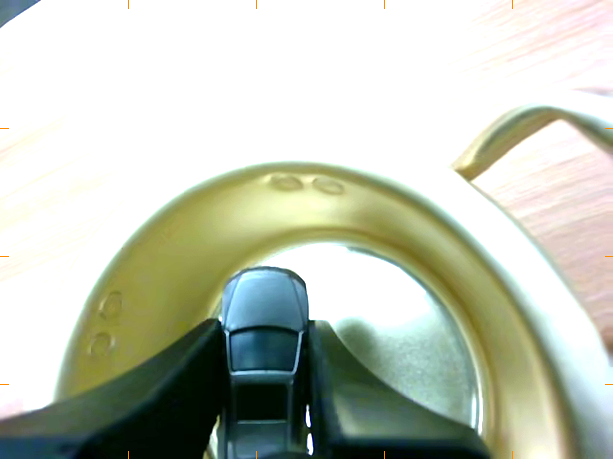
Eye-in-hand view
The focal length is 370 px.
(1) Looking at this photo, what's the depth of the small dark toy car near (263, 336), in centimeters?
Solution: 10.4 cm
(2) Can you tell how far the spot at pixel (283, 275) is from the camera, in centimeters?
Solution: 11.4 cm
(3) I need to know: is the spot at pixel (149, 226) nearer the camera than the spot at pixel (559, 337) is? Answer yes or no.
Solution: No
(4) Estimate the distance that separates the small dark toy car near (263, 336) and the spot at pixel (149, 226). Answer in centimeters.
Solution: 5.7 cm
